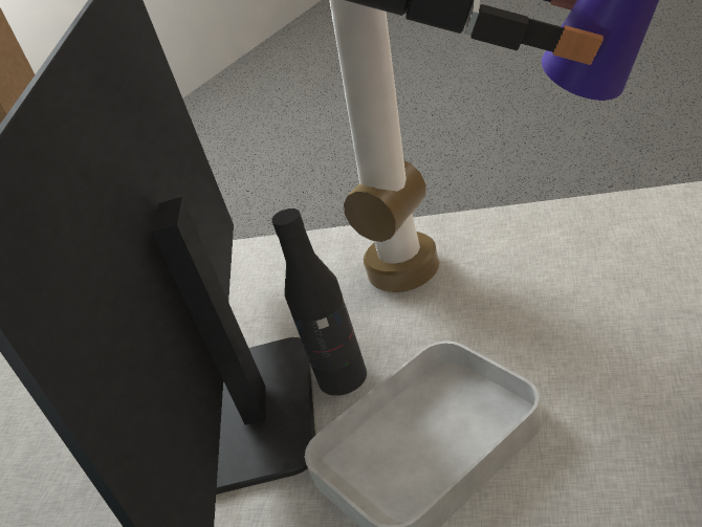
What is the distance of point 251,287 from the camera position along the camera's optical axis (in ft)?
3.602

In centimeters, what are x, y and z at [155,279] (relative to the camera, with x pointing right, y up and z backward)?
(-17.8, -1.4, -68.8)

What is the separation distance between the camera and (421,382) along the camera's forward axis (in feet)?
2.800

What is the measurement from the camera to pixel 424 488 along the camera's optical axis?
28.98 inches

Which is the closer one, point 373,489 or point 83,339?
point 83,339

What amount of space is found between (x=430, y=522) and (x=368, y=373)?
0.774ft

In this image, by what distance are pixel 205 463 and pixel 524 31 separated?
18.75 inches

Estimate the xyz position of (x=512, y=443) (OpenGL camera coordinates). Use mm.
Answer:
(158, -176, -736)

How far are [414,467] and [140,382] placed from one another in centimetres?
30.7

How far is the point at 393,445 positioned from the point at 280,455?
0.123m

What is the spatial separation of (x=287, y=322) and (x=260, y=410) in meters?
0.185

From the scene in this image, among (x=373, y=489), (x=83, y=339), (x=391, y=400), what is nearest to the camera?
(x=83, y=339)

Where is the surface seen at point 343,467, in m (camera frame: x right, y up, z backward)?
(-0.008, -0.212, -0.783)

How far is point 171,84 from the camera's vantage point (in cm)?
94.5

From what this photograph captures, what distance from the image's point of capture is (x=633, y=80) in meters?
2.705

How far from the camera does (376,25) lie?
2.646ft

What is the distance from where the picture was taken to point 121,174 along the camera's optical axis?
2.199ft

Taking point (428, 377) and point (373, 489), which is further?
point (428, 377)

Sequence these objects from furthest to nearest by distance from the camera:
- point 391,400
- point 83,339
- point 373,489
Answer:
point 391,400, point 373,489, point 83,339

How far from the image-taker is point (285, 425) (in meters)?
0.842

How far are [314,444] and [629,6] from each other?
511 millimetres

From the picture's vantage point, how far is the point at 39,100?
0.539 meters
